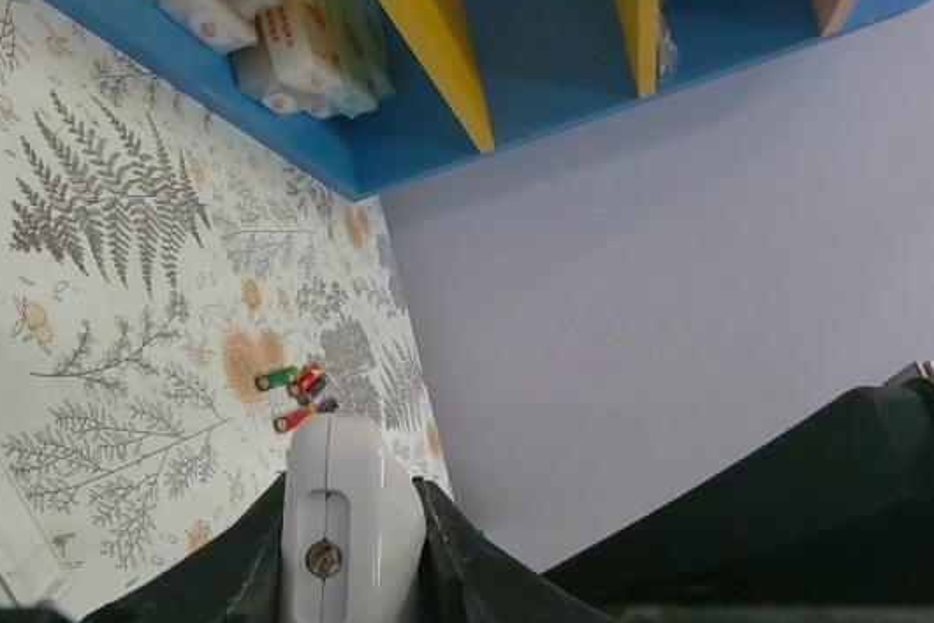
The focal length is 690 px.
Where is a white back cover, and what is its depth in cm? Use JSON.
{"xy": [4, 530], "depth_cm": 24.0}
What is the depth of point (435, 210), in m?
0.78
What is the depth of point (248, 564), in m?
0.09
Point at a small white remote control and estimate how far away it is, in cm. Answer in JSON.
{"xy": [338, 579], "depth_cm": 9.4}
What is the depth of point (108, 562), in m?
0.28
